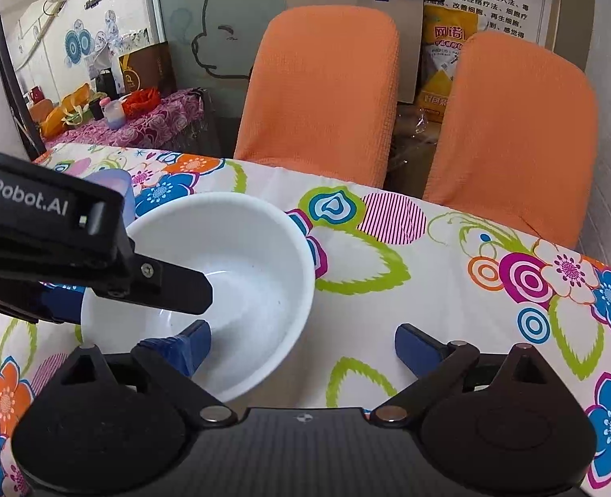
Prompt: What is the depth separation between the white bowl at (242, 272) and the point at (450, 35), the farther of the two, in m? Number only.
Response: 0.480

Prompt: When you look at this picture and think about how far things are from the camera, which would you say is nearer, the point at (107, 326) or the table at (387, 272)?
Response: point at (107, 326)

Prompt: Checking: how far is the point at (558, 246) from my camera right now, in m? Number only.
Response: 0.194

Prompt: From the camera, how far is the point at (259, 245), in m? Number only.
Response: 0.166

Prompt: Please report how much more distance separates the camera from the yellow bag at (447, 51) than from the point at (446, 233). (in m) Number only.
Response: 0.476

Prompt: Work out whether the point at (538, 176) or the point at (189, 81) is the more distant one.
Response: point at (189, 81)

